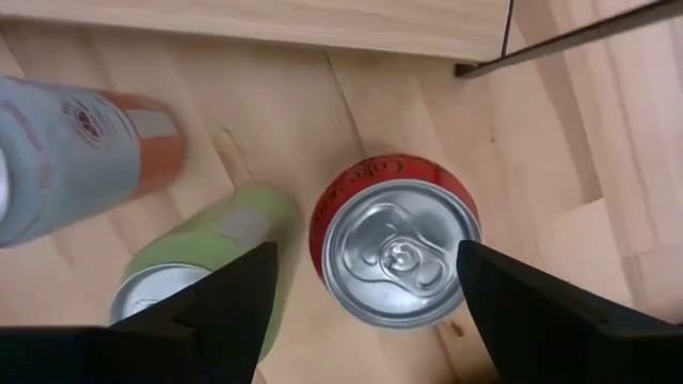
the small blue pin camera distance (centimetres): no small blue pin in this image
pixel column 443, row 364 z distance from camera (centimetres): 26.1
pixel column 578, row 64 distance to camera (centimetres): 22.1
